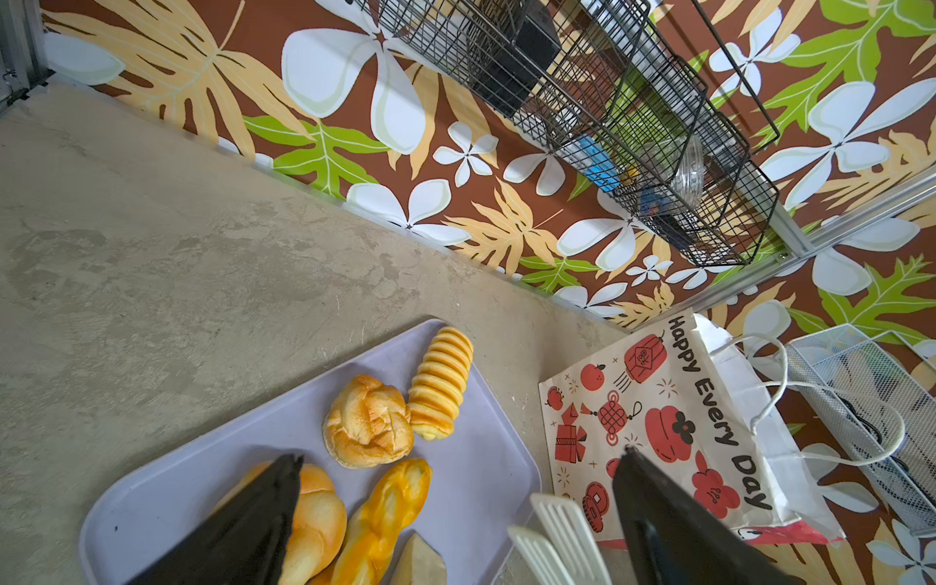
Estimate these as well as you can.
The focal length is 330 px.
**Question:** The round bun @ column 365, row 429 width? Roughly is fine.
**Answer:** 8 cm.

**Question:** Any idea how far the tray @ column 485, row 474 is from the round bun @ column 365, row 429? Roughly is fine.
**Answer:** 18 cm.

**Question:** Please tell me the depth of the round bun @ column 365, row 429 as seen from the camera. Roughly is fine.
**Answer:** 31 cm.

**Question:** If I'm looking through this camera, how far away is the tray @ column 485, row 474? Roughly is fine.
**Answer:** 41 cm.

